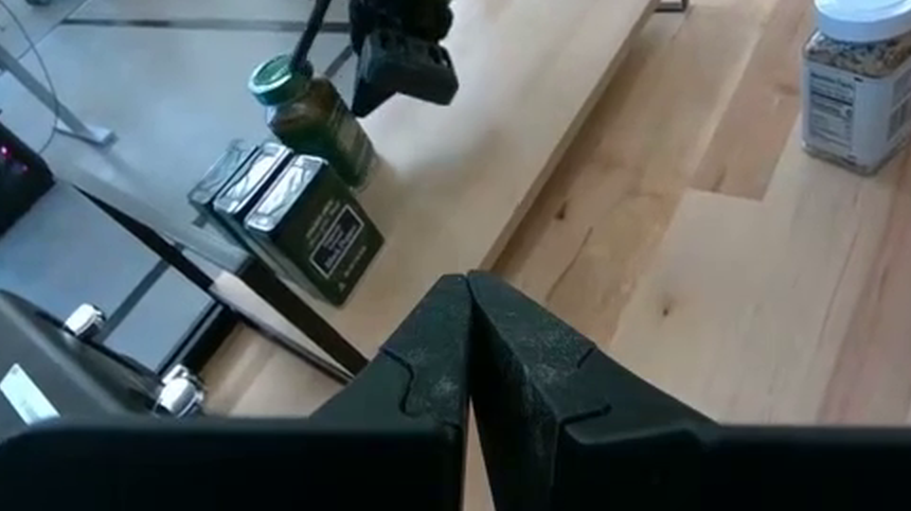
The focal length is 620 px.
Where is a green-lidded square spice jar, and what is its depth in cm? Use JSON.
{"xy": [311, 226], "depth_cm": 36.3}
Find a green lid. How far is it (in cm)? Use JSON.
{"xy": [277, 84], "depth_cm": 40.0}
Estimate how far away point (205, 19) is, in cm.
346.9
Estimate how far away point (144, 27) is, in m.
3.843
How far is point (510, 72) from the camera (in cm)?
48.2
